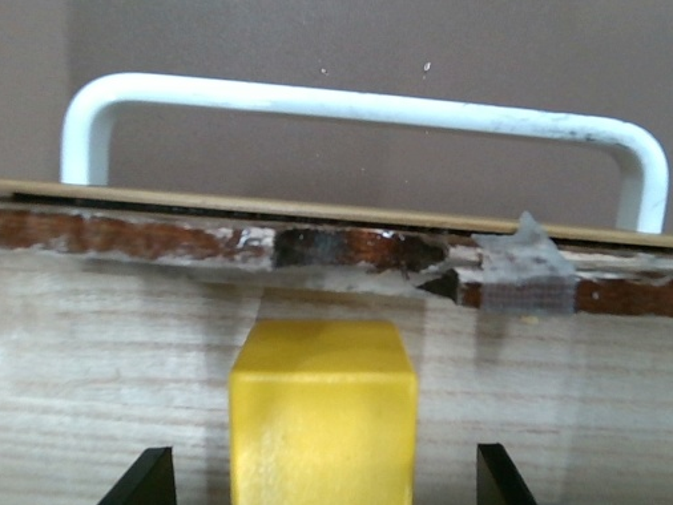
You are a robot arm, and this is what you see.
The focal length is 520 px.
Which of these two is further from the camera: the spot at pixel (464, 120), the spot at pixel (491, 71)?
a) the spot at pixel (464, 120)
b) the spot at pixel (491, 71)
b) the spot at pixel (491, 71)
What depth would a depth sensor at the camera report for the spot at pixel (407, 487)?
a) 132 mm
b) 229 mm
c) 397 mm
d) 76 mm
a) 132 mm
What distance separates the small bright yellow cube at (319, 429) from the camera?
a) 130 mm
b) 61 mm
a) 130 mm
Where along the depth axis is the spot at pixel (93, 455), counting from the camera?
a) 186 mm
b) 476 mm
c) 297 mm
a) 186 mm
